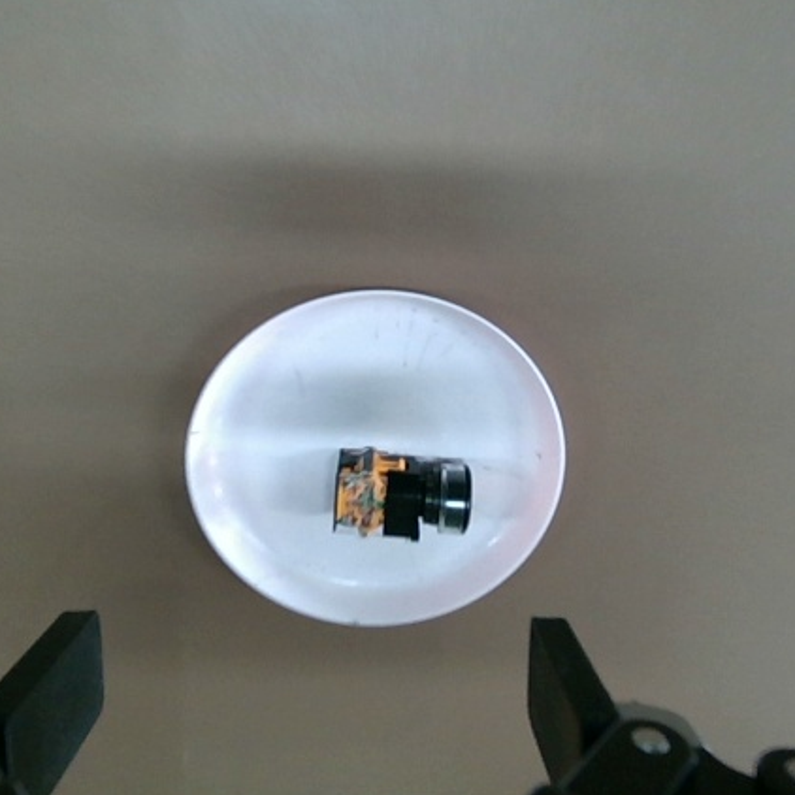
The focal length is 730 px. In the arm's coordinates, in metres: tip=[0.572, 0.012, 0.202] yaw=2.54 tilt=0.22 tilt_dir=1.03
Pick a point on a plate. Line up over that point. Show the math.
Plate: pixel (389, 370)
Where the gripper would land: (337, 355)
Offset right in the image ≈ 0.025 m
Offset up in the image ≈ -0.008 m
Image right, in the arm's axes = (cos(yaw), sin(yaw)) = (cos(2.54), sin(2.54)) = (-0.824, 0.566)
Image up, in the arm's axes = (-sin(yaw), cos(yaw)) = (-0.566, -0.824)
Move = offset right * image right + offset up * image up = 0.025 * (-0.824, 0.566) + (-0.008) * (-0.566, -0.824) = (-0.016, 0.021) m
Goal = tip + move = (0.572, 0.012) + (-0.016, 0.021) = (0.556, 0.033) m
Distance to move = sqrt((-0.016)^2 + 0.021^2) = 0.026 m
Lined up before the move (within 0.02 m)? 0.026 >= 0.02, so no
